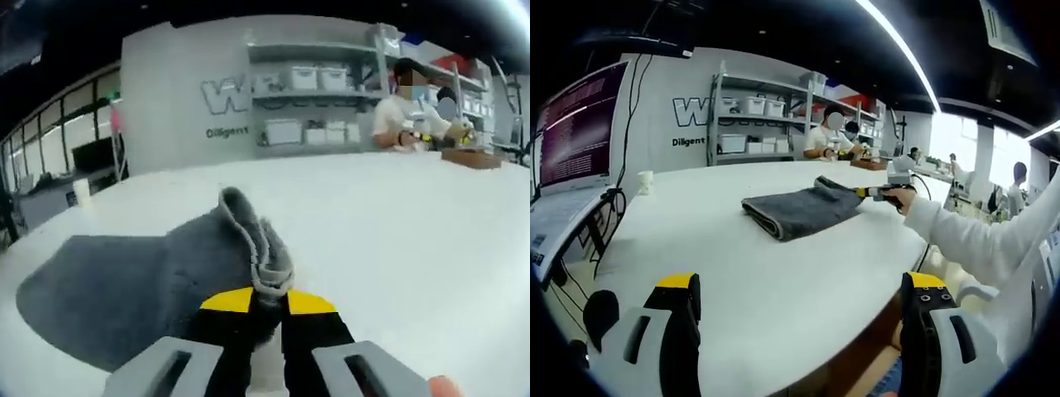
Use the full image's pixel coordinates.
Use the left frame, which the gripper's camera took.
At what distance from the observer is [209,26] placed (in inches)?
80.84

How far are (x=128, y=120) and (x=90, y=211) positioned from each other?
241.9 centimetres

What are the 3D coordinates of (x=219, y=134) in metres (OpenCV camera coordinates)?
(-0.571, -0.792, 2.541)

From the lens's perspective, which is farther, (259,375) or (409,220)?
(409,220)

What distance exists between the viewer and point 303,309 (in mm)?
88

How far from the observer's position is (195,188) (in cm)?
60.5

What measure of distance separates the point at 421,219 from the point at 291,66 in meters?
2.66

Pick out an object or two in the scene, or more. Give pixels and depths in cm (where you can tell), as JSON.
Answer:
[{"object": "grey towel", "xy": [130, 288]}, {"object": "white table", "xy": [413, 233], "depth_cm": 25.4}]

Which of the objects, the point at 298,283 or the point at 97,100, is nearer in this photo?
the point at 298,283

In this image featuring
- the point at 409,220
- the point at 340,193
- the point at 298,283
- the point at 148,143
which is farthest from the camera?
the point at 148,143

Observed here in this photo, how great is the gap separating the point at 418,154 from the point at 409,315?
3.758 ft

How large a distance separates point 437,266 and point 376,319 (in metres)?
0.11

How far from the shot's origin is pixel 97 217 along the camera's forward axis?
422 millimetres

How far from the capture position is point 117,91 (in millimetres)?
2468

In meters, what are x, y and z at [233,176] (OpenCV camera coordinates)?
(-0.105, -0.076, 0.726)

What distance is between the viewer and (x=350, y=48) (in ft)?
5.77

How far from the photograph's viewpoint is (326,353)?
2.39 inches

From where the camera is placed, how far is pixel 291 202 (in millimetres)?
431
